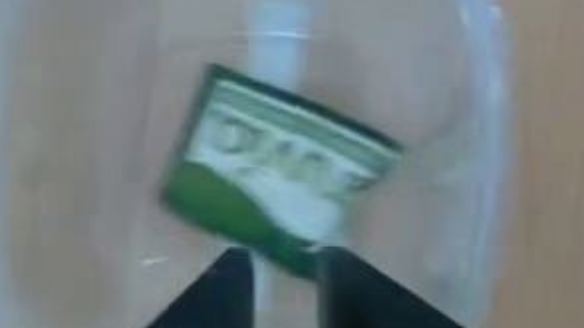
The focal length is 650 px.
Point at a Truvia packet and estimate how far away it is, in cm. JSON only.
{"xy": [275, 169], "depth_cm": 14.7}
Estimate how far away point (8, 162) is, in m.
0.17
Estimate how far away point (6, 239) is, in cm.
17.0
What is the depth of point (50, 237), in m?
0.17
